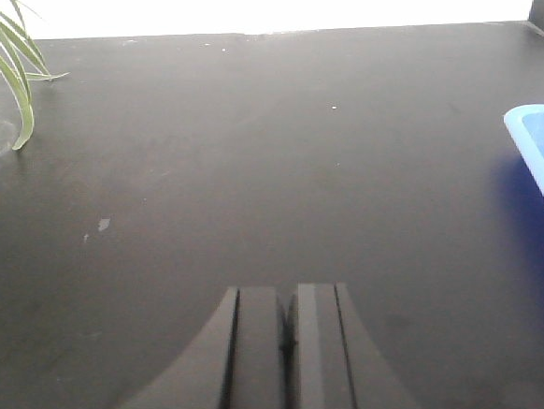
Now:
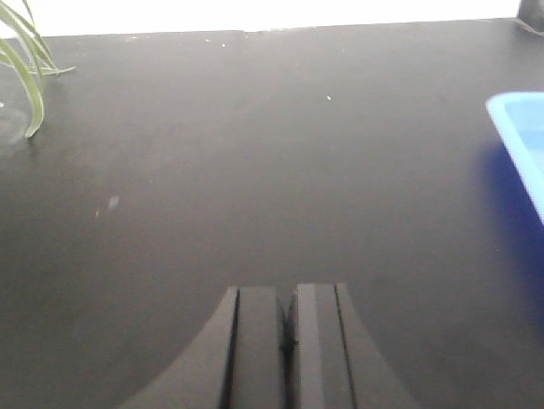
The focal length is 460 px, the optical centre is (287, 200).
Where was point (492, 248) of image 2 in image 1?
[516, 279]
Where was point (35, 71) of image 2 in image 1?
[25, 77]
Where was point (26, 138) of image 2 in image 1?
[15, 150]
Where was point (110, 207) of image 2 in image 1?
[101, 229]
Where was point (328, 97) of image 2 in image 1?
[333, 107]
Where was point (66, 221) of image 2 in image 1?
[54, 244]
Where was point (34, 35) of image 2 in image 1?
[25, 38]
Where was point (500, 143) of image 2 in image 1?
[520, 159]
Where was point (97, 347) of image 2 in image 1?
[82, 395]
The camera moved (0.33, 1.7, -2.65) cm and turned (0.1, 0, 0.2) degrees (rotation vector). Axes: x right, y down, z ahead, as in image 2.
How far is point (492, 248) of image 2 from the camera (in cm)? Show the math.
Same point in image 1: (516, 279)
Lens distortion: small
Without the rotation = (516, 279) rotated by (-0.1, 0, -0.2) degrees = (516, 279)
Shift in y = 279 - 248 = 31 px
Pixels from centre = 279 - 200 = 79 px
Depth = (focal length · move down - pixels from centre · move ahead) / shift = (460 · 1.7 - 79 · (-2.65)) / 31 = (782 - (-209.35)) / 31 = 991.35 / 31 = 32.0 cm
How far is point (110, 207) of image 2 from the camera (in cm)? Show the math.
Same point in image 1: (101, 229)
Lens distortion: small
Without the rotation = (101, 229) rotated by (-0.1, 0, -0.2) degrees = (101, 230)
Shift in y = 230 - 207 = 23 px
Pixels from centre = 230 - 200 = 30 px
Depth = (focal length · move down - pixels from centre · move ahead) / shift = (460 · 1.7 - 30 · (-2.65)) / 23 = (782 - (-79.5)) / 23 = 861.5 / 23 = 37.5 cm
